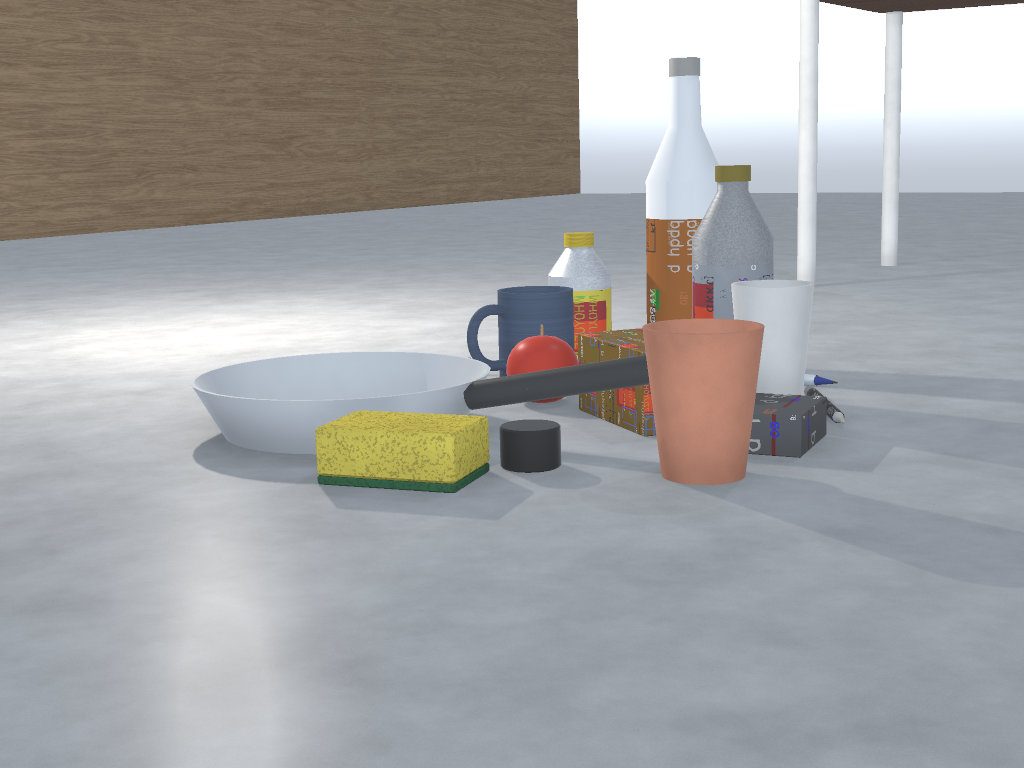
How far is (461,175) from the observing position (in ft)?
18.183

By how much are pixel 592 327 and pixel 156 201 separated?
3.153m

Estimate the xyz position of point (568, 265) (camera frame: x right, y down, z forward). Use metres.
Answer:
(0.056, -0.117, 1.353)

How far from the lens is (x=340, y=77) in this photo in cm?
489.4

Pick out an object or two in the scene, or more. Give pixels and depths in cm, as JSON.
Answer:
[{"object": "cup", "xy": [780, 329], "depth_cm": 106.8}]

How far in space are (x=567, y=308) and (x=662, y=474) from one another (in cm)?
37.4

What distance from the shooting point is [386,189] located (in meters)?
5.154

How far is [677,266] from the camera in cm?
130.8

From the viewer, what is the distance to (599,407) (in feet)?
3.690

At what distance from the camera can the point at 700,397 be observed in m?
0.883

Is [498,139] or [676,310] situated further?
[498,139]

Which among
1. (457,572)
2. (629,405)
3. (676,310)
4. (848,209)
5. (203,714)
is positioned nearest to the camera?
(203,714)

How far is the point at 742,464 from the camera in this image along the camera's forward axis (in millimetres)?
908

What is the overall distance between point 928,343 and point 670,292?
34.9 centimetres

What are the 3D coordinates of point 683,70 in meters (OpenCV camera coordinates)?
(0.162, -0.297, 1.298)

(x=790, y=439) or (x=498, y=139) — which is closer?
(x=790, y=439)

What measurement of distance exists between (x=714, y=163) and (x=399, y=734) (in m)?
0.886

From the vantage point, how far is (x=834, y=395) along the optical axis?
1.201 metres
